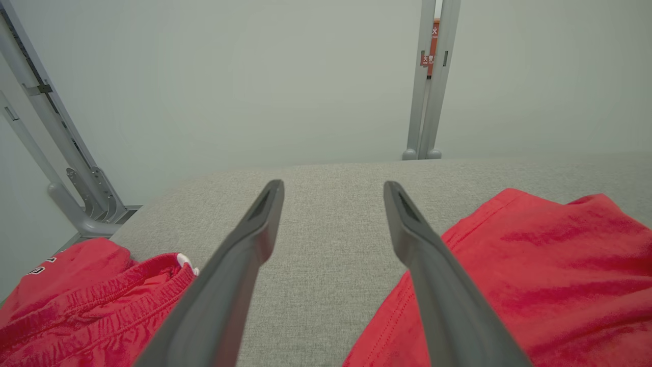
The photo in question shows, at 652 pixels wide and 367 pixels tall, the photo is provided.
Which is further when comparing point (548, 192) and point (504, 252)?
point (548, 192)

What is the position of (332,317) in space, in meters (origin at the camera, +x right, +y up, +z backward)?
(0.006, -0.115, -0.199)

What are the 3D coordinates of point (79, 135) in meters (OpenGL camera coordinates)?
(-0.731, 0.119, -0.713)

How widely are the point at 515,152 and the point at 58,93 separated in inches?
50.86

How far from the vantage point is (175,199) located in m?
0.376

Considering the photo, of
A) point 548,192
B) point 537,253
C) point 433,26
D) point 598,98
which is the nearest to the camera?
point 537,253

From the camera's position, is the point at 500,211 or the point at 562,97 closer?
the point at 500,211

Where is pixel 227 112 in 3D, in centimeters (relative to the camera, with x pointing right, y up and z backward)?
(-26.5, 17.0, -67.4)

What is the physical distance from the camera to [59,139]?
702mm

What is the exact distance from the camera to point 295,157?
0.740 meters

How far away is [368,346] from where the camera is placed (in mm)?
177

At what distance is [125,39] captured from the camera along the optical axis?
579 mm

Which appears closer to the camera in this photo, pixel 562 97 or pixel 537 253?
pixel 537 253

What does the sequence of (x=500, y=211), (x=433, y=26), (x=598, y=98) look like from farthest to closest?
1. (x=598, y=98)
2. (x=433, y=26)
3. (x=500, y=211)

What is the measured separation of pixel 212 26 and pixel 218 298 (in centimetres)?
67.3

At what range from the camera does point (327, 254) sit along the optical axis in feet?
0.827

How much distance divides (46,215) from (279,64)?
2.476 ft

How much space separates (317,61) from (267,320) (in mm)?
564

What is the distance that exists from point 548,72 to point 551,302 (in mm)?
657

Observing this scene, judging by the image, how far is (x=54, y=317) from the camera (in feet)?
0.591

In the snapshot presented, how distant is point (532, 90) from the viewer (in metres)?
0.614

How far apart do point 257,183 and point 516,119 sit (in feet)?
2.281

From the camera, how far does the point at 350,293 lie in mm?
215
